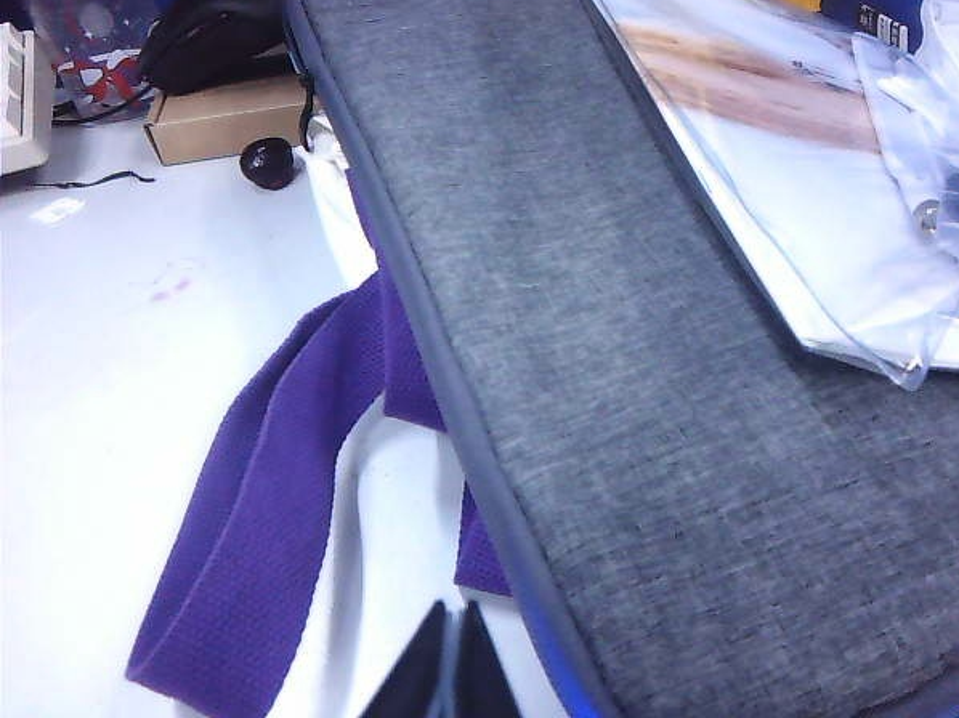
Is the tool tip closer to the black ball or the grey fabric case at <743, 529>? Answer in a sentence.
The jaws are nearer to one of the black ball and the grey fabric case, namely the grey fabric case.
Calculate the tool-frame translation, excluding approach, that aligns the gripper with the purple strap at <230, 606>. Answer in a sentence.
To line the gripper up with the purple strap at <230, 606> in its own frame, it should move 2.5 inches left and 2.8 inches down.
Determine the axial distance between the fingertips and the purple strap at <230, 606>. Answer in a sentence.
Moving straight along its axis, the tool tip reaches the level of the purple strap at <230, 606> after 2.2 inches.
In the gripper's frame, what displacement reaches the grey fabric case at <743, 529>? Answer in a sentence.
In the gripper's frame, the offset from the fingertips to the grey fabric case at <743, 529> is 2.0 inches right, 1.0 inches down and 1.6 inches forward.
